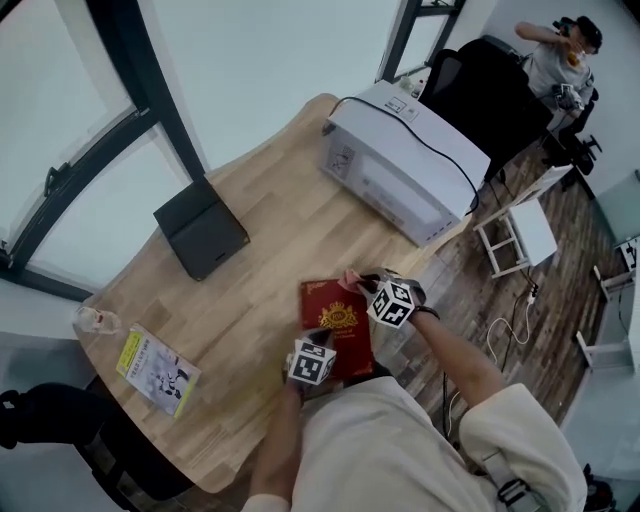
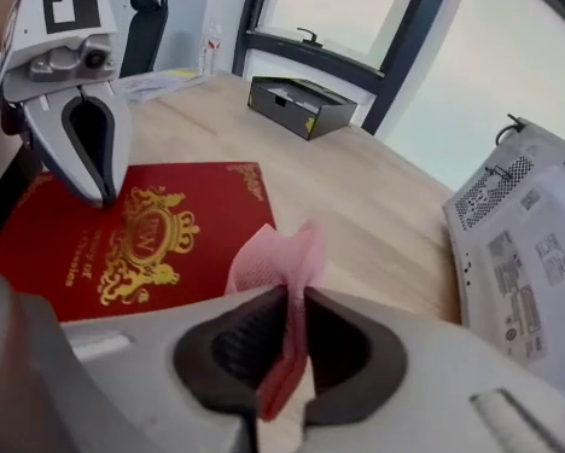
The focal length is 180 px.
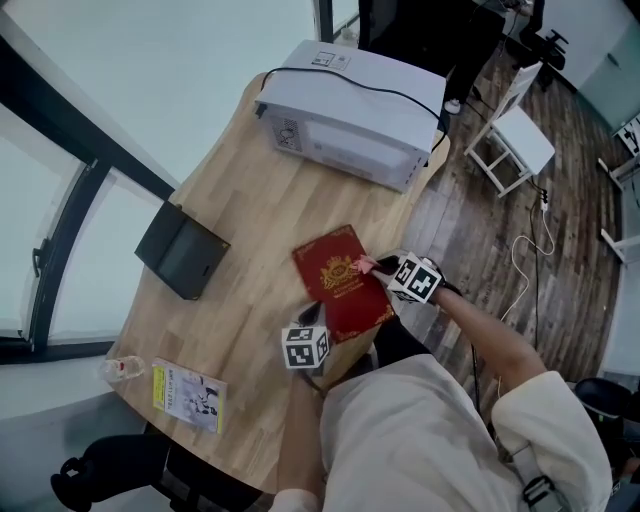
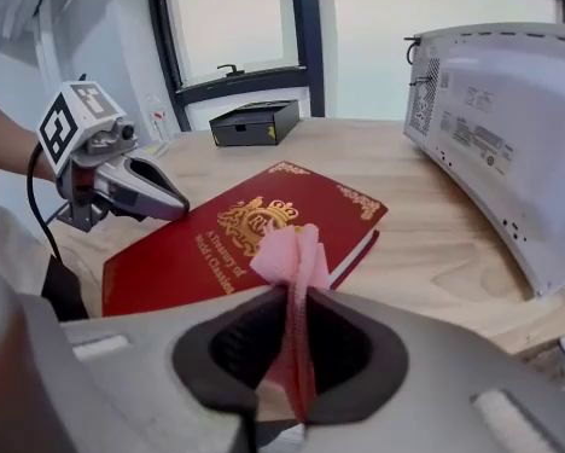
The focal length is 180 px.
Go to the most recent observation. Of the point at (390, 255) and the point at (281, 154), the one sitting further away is the point at (281, 154).
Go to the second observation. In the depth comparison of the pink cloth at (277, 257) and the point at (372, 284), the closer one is the pink cloth at (277, 257).
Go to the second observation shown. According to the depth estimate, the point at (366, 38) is 20.4in from the camera.
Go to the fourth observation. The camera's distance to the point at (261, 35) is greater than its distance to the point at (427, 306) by 20.0in.
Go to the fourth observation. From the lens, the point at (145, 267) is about 6.5in away.
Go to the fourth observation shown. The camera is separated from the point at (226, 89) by 33.8in.
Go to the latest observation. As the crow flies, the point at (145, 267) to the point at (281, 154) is 13.6in.
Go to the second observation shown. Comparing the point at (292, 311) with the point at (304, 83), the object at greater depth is the point at (304, 83).
